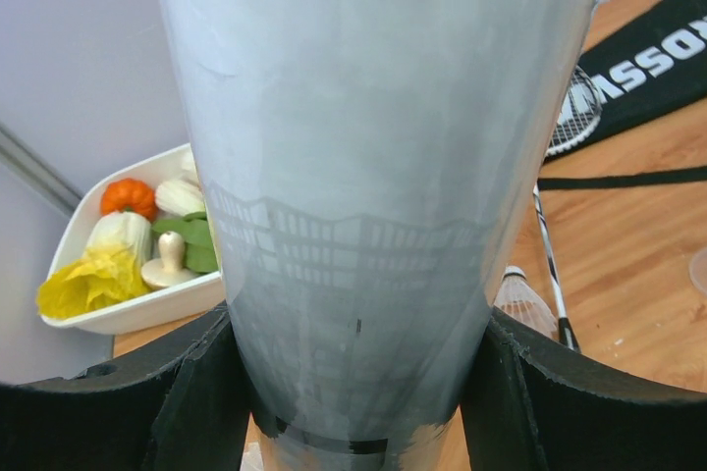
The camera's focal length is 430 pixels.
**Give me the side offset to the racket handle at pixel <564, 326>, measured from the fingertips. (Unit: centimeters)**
right 18.3

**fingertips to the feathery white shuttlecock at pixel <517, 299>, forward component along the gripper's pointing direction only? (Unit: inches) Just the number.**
4.9

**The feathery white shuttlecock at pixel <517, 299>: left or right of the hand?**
right

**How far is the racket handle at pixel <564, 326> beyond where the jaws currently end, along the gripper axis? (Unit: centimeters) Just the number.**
9.9

